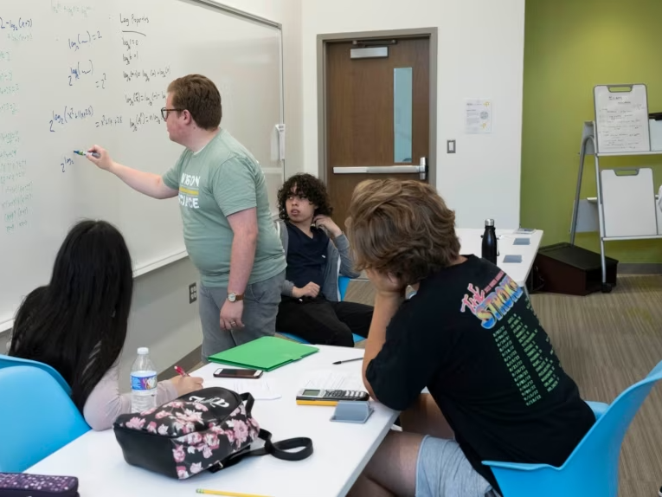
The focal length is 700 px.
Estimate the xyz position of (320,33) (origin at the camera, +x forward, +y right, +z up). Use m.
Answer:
(5.75, -0.08, 1.77)

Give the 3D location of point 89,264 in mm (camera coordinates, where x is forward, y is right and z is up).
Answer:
(1635, -554, -37)

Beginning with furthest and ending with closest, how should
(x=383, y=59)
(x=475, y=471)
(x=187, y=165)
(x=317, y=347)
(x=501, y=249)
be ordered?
(x=383, y=59) → (x=501, y=249) → (x=187, y=165) → (x=317, y=347) → (x=475, y=471)

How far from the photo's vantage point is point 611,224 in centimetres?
560

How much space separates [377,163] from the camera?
5.91 m

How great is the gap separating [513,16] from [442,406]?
4.44 meters

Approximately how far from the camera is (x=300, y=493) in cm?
127

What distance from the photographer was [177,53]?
12.1 feet

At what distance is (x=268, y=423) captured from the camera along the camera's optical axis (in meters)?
1.60

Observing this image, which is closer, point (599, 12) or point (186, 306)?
point (186, 306)

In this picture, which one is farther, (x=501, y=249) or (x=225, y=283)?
(x=501, y=249)

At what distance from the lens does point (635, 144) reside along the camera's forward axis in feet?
18.0

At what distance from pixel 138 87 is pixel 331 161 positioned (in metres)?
2.80

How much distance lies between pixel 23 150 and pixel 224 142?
74 cm

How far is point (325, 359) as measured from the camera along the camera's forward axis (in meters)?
2.07

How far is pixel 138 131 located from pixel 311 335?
1343 millimetres

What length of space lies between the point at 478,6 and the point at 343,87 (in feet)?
4.16

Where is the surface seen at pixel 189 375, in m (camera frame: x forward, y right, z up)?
(1.87, -0.37, -0.34)

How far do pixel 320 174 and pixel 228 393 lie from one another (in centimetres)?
451

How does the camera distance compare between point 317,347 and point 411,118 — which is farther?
point 411,118

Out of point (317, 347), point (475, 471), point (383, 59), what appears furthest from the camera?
point (383, 59)

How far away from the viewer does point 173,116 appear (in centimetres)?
258

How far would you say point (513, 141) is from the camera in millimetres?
5447
